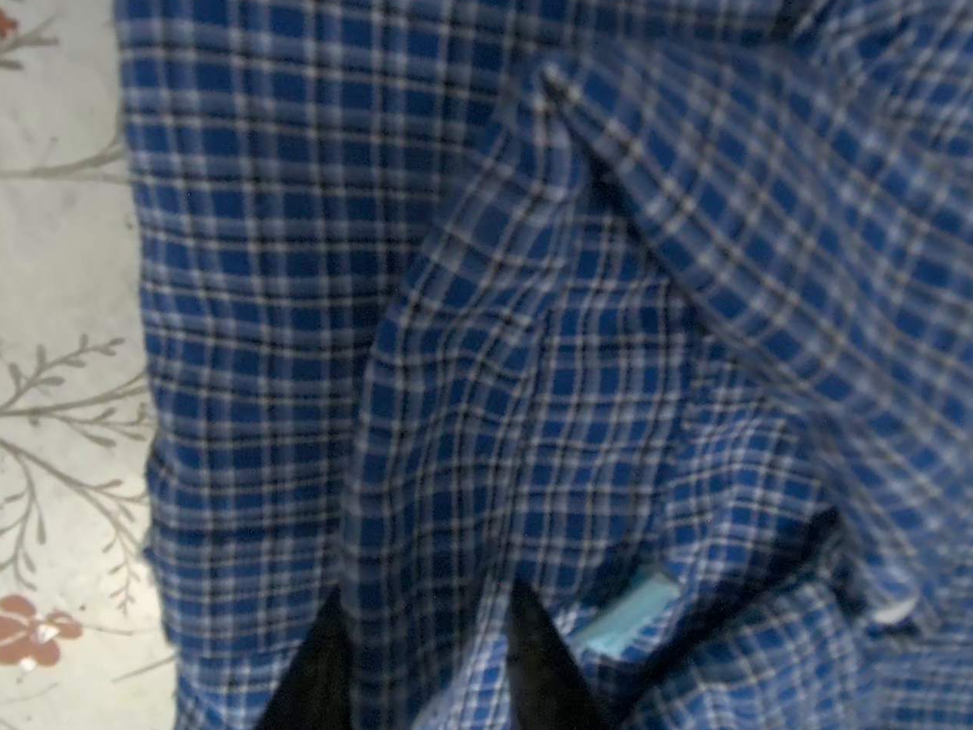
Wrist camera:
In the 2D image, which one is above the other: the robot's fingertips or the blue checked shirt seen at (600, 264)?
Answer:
The blue checked shirt seen at (600, 264) appears above the robot's fingertips in the 2D image.
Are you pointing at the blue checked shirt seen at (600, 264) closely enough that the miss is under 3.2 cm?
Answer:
No.
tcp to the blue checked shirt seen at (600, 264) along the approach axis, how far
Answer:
1.1 cm in the pointing direction.
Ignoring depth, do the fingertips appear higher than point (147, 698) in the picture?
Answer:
Yes.
